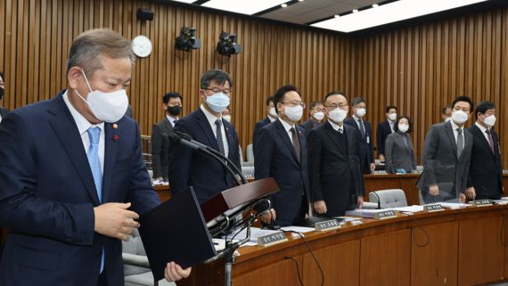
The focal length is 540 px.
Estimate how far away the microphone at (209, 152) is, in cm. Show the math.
Edge pixels: (174, 131), (247, 182)
True size parallel to the image plane ~ 33.9 cm
Apparent size = sqrt((247 - 174)**2 + (182 - 131)**2) = 89 px
Distance = focal length * true size / apparent size = 540 * 33.9 / 89 = 205.7 cm
